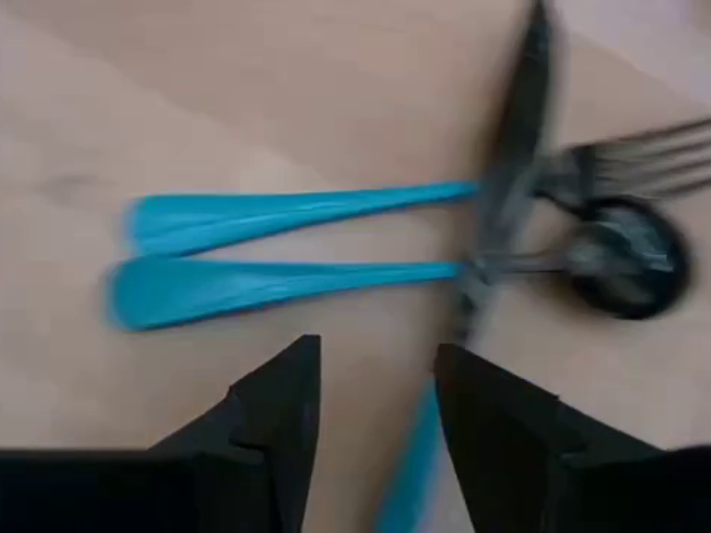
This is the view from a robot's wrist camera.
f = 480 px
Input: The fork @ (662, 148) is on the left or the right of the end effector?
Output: Right, no doubt.
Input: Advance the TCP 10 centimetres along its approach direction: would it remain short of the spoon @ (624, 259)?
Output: no
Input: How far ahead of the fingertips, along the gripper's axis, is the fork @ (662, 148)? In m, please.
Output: Something like 0.084 metres.
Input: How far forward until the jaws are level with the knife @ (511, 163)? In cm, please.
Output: It's 6.3 centimetres.
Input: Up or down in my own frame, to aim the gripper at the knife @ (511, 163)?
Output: It's up in the gripper's frame.
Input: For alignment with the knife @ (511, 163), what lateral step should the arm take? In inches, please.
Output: 1.8 inches to the right, roughly.
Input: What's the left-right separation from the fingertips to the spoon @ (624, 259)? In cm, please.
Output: 8.3 centimetres to the right or so.
